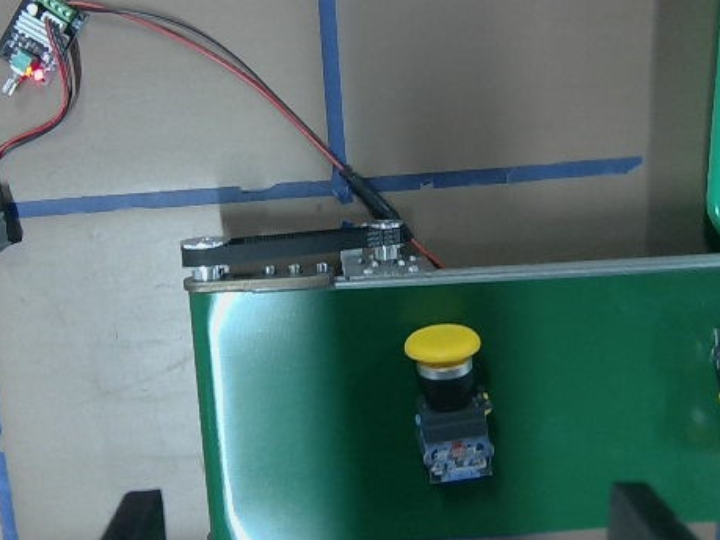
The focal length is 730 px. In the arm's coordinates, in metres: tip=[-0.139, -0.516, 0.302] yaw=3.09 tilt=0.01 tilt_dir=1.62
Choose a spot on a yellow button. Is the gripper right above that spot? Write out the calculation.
Yellow button: pixel (447, 344)
Where the gripper would land: (350, 295)
Gap right in the image ~ 0.050 m
Gap up in the image ~ -0.024 m
Image right, in the arm's axes = (cos(yaw), sin(yaw)) = (cos(3.09), sin(3.09)) = (-0.999, 0.052)
Image up, in the arm's axes = (-sin(yaw), cos(yaw)) = (-0.052, -0.999)
Move = gap right * image right + gap up * image up = 0.050 * (-0.999, 0.052) + (-0.024) * (-0.052, -0.999) = (-0.049, 0.027) m
Target = tip + move = (-0.139, -0.516) + (-0.049, 0.027) = (-0.188, -0.489) m
Distance to move = sqrt((-0.049)**2 + 0.027**2) = 0.056 m
Lined up (within 0.02 m)? 0.056 >= 0.02, so no
